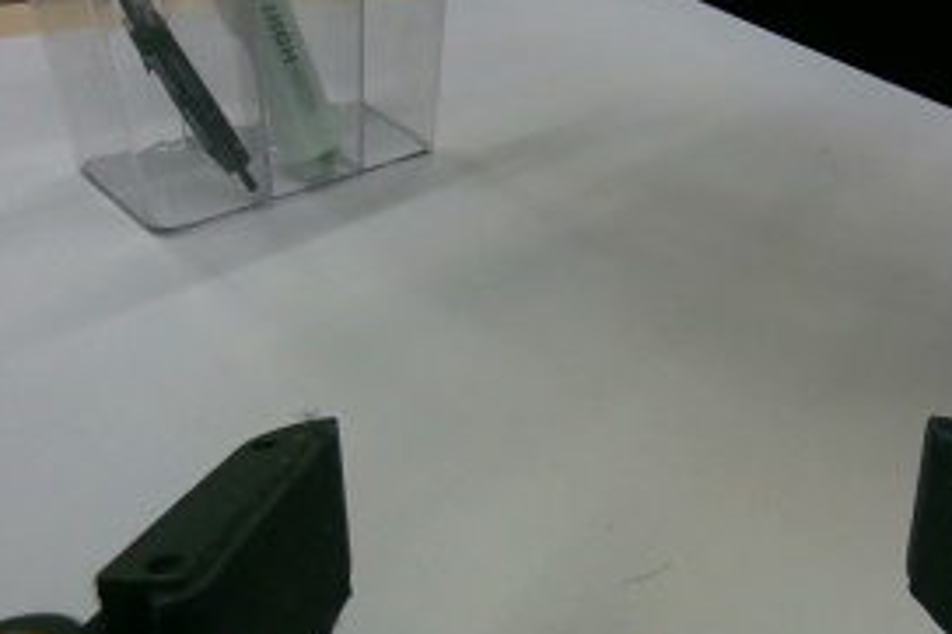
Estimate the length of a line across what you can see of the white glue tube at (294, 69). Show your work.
Physical size ~ 1.9 cm
Endpoints: (261, 84), (312, 62)
Size in pixels = sqrt((312 - 261)**2 + (84 - 62)**2) = 56 px
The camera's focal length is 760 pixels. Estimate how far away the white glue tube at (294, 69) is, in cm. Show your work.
Distance from the camera = focal length * physical size / size in pixels = 760 * 1.9 / 56 = 25.8 cm
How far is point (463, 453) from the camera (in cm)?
20.9
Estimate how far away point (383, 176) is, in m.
0.310
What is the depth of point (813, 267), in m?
0.319
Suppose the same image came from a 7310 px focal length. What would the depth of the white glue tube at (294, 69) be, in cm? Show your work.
Distance from the camera = focal length * physical size / size in pixels = 7310 * 1.9 / 56 = 248.0 cm
